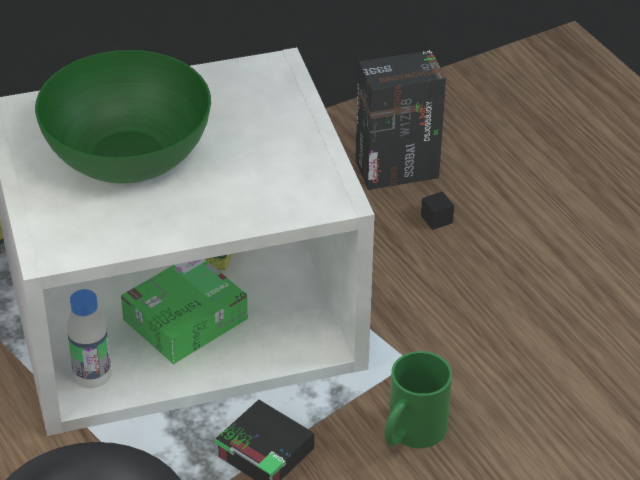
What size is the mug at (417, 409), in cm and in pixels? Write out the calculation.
True span ≈ 11.0 cm
Opposite edges: (414, 447), (423, 351)
Span in pixels = √((423 - 414)² + (447 - 351)²) = 96 px
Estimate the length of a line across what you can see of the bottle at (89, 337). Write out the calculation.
True span ≈ 4.4 cm
Opposite edges: (68, 340), (107, 336)
Span in pixels = √((107 - 68)² + (340 - 336)²) = 39 px
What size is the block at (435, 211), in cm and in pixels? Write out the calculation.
True span ≈ 4.6 cm
Opposite edges: (421, 216), (453, 205)
Span in pixels = √((453 - 421)² + (216 - 205)²) = 34 px
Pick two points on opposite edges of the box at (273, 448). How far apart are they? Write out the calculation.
True span ≈ 8.6 cm
Opposite edges: (232, 423), (296, 463)
Span in pixels = √((296 - 232)² + (463 - 423)²) = 75 px
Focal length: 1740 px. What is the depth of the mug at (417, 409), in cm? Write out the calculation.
Distance = focal length · true span / span in pixels = 1740 · 11.0 / 96 = 199.4 cm
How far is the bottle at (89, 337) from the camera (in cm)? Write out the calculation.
Distance = focal length · true span / span in pixels = 1740 · 4.4 / 39 = 196.3 cm
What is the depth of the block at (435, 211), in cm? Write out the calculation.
Distance = focal length · true span / span in pixels = 1740 · 4.6 / 34 = 235.4 cm
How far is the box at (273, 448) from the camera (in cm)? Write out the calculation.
Distance = focal length · true span / span in pixels = 1740 · 8.6 / 75 = 199.5 cm
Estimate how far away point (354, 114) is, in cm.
240.8
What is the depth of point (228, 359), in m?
2.04
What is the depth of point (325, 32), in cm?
394.2
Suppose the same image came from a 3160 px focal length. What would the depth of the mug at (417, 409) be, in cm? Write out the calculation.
Distance = focal length · true span / span in pixels = 3160 · 11.0 / 96 = 362.1 cm
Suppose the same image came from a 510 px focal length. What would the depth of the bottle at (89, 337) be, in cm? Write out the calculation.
Distance = focal length · true span / span in pixels = 510 · 4.4 / 39 = 57.5 cm
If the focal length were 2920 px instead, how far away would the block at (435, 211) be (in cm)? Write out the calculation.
Distance = focal length · true span / span in pixels = 2920 · 4.6 / 34 = 395.1 cm
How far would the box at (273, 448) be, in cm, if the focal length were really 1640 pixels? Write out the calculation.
Distance = focal length · true span / span in pixels = 1640 · 8.6 / 75 = 188.1 cm
